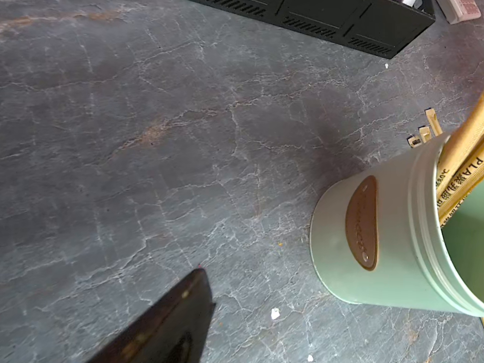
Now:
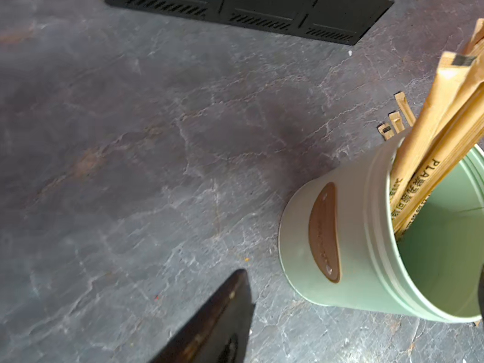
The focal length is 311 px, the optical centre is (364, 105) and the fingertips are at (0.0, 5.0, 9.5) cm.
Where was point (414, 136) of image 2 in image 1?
[464, 130]
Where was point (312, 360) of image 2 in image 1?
[332, 354]
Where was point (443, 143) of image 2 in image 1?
out of view
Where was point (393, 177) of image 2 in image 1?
[440, 167]
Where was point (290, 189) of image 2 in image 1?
[324, 185]
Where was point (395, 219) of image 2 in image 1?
[439, 209]
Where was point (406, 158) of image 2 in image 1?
[454, 150]
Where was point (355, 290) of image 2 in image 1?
[388, 282]
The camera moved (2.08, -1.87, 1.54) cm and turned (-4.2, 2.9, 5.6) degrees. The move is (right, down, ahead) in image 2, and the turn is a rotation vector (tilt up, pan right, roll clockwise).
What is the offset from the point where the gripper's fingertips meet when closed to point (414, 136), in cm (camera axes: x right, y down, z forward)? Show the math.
Same point in image 1: (464, 130)
Lens distortion: small
Corrected for the turn = (464, 130) rotated by (4.2, -2.9, -5.6) degrees = (448, 98)
Parallax in y = 98 - 136 = -38 px
Pixels from centre = 98 - 105 = -7 px
Depth = (focal length * move down - pixels from centre * move ahead) / parallax = (311 * (-1.87) - (-7) * 1.54) / (-38) = (-581.57 - (-10.78)) / (-38) = -570.79 / (-38) = 15.0 cm
Right of the camera = (x - centre x) * depth / focal length = (414 - 364) * 15.0 / 311 = 2.4 cm
Down from the camera = (y - centre y) * depth / focal length = (136 - 105) * 15.0 / 311 = 1.5 cm
From the fingertips = (right, down, depth) - fingertips = (2.4, 1.5, 15.0) - (0.0, 5.0, 9.5) = (2.4, -3.5, 5.5) cm
Between the fingers? no
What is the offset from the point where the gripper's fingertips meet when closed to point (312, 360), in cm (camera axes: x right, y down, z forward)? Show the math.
Same point in image 1: (332, 354)
Lens distortion: small
Corrected for the turn = (332, 354) rotated by (4.2, -2.9, -5.6) degrees = (340, 322)
Parallax in y = 322 - 360 = -38 px
Pixels from centre = 322 - 105 = 217 px
Depth = (focal length * move down - pixels from centre * move ahead) / parallax = (311 * (-1.87) - 217 * 1.54) / (-38) = (-581.57 - 334.18) / (-38) = -915.75 / (-38) = 24.1 cm
Right of the camera: about -4.0 cm
Down from the camera: about 18.6 cm
From the fingertips = (right, down, depth) - fingertips = (-4.0, 18.6, 24.1) - (0.0, 5.0, 9.5) = (-4.0, 13.6, 14.6) cm
Between the fingers? no
